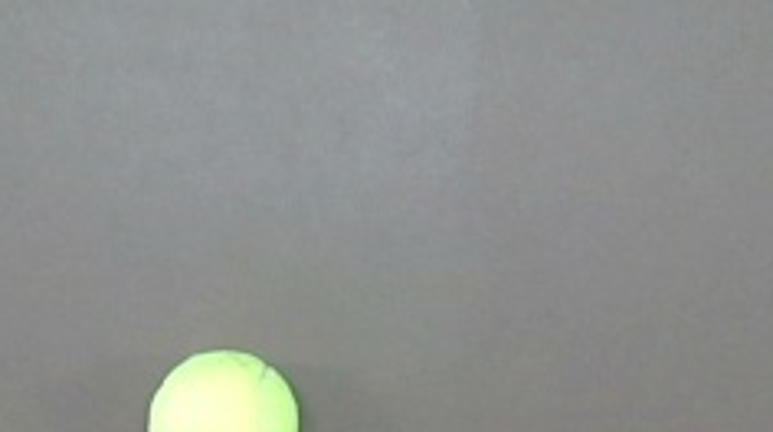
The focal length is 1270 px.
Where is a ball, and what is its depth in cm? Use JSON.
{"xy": [227, 427], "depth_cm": 55.0}
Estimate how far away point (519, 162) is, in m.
0.59
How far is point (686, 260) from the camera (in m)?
0.59
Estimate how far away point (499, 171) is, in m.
0.59
